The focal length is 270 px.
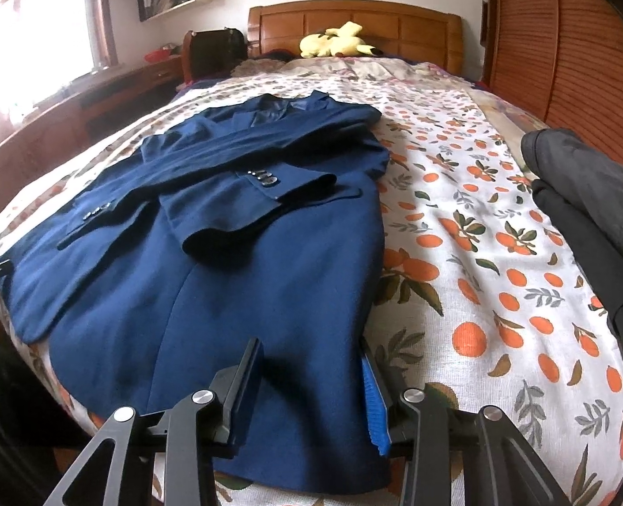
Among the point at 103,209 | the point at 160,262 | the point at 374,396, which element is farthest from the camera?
the point at 103,209

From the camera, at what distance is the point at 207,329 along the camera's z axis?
0.456ft

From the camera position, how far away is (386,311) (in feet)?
0.46

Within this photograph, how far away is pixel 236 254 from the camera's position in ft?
0.61

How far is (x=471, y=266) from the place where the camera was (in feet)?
0.63

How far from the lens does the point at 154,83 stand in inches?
53.14

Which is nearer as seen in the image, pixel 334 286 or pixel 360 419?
pixel 360 419

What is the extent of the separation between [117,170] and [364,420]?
513 millimetres

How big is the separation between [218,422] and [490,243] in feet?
0.83

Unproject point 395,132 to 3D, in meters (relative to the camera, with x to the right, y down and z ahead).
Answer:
(0.151, -0.220, 0.441)

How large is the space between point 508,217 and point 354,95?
24.39 inches

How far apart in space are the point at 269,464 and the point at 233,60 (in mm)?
2036

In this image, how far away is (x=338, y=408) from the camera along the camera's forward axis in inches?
3.76

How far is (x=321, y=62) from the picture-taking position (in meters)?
1.32

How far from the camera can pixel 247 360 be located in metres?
0.10

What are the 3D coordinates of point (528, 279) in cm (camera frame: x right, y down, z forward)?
(18.3, 1.7, 17.4)

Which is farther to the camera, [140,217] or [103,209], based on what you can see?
[103,209]

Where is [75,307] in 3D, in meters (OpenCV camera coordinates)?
(-0.190, 0.038, 0.154)

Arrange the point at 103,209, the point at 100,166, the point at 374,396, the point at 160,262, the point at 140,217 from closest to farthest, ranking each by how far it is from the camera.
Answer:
the point at 374,396 → the point at 160,262 → the point at 140,217 → the point at 103,209 → the point at 100,166

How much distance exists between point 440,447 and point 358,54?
5.954ft

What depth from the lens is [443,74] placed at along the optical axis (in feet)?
3.87

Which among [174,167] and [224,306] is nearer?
[224,306]

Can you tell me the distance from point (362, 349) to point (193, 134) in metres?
0.47
